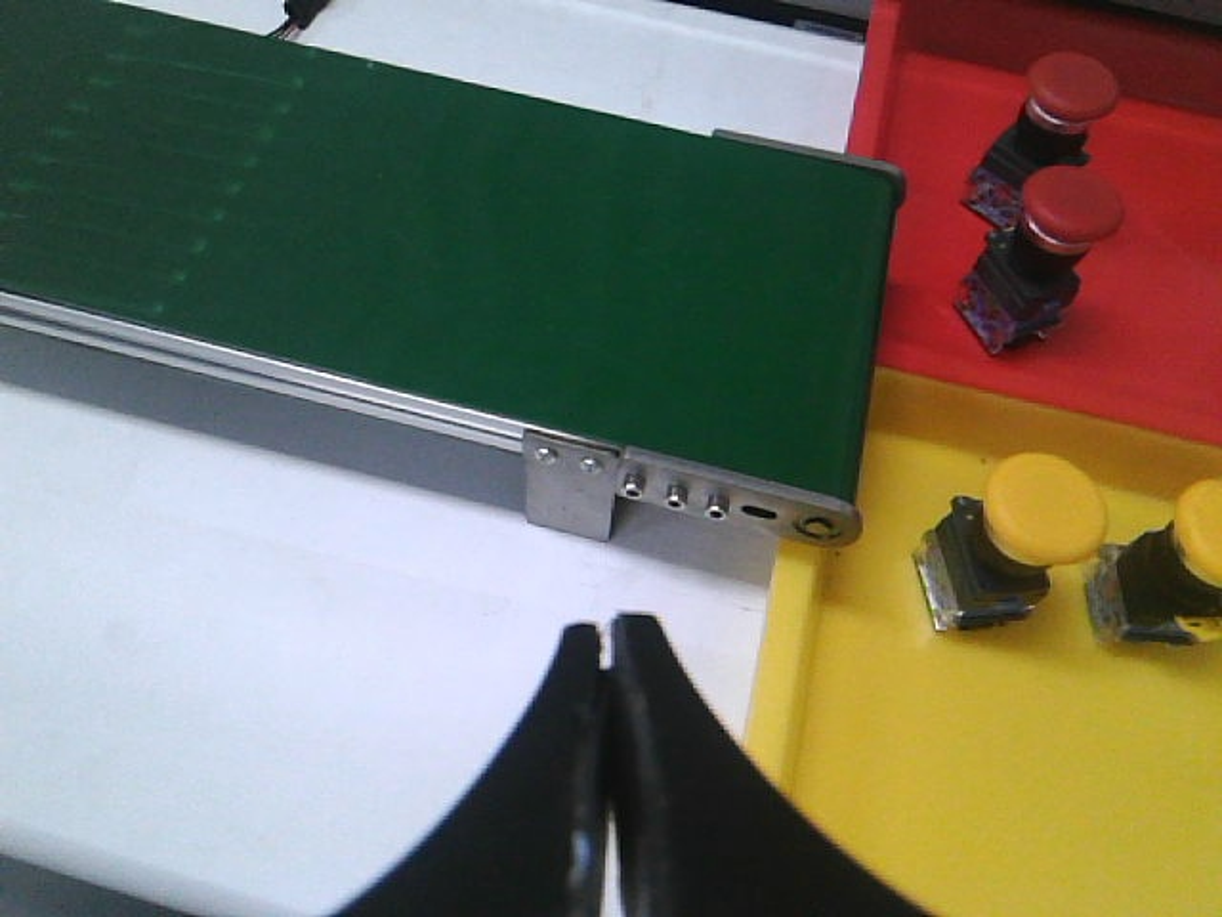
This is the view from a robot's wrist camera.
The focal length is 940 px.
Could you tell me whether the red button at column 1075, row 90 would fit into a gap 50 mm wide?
yes

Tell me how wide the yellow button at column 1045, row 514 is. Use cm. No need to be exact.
Best guess: 4 cm.

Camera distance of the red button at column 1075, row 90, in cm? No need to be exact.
Approximately 39 cm.

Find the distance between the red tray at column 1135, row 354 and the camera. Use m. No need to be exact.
Depth: 0.42 m.

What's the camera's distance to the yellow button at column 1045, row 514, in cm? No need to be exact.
That's 29 cm.

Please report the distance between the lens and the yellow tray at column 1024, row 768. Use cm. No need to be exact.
Approximately 33 cm.

